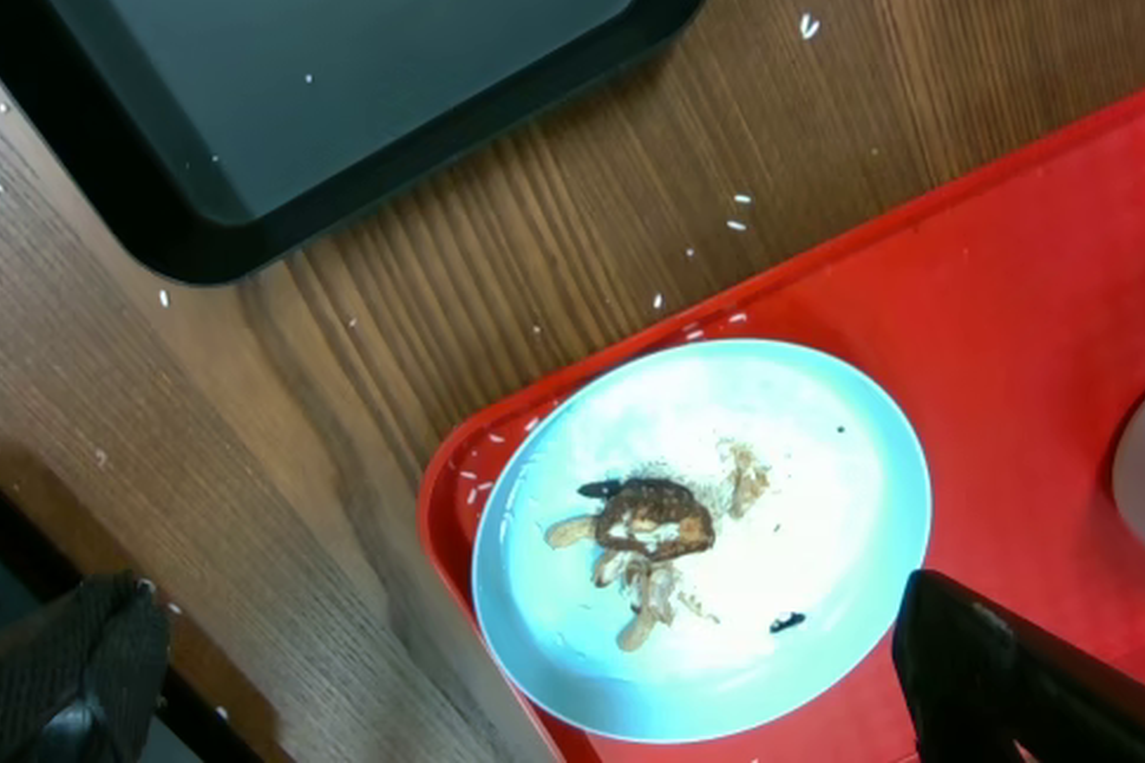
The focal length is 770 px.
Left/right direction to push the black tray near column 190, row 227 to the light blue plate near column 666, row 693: right.
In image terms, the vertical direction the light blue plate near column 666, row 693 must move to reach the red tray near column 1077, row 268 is up.
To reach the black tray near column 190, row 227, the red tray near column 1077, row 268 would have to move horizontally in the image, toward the left.
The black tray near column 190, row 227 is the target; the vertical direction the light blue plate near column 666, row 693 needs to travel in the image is up.
